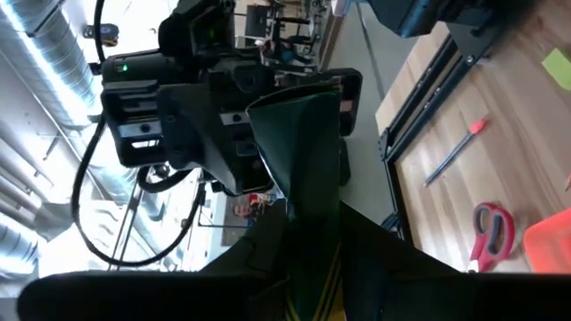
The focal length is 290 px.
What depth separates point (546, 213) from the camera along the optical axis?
32.7 cm

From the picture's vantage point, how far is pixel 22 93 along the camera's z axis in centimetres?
265.9

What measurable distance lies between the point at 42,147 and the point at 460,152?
372.4cm

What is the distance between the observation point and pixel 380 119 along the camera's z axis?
0.787m

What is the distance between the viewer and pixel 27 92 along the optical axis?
2695 millimetres

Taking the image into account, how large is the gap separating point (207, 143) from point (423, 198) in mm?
515

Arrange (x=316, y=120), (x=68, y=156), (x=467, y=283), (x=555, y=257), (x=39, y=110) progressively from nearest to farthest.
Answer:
(x=467, y=283), (x=316, y=120), (x=555, y=257), (x=39, y=110), (x=68, y=156)

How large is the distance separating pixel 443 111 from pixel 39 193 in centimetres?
376.0

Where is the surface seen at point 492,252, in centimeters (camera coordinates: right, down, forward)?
(27.7, 12.3, 38.3)

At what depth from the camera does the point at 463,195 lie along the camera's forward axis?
0.461 metres

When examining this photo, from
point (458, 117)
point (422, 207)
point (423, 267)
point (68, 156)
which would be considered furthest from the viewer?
point (68, 156)

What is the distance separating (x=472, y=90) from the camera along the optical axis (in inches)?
18.01

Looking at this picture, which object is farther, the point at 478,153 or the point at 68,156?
the point at 68,156

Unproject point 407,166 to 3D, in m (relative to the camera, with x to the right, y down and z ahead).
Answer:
(0.270, 0.014, 0.639)

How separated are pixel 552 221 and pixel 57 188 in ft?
13.114

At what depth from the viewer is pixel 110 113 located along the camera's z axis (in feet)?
0.640

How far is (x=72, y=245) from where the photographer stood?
311.7cm

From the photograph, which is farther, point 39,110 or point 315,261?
point 39,110

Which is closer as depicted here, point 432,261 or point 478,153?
point 432,261

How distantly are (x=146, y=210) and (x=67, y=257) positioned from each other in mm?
1180

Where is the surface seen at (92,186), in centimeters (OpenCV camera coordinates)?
(-247.3, 33.4, 371.0)

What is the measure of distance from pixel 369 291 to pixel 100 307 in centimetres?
5.3

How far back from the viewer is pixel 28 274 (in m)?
2.682
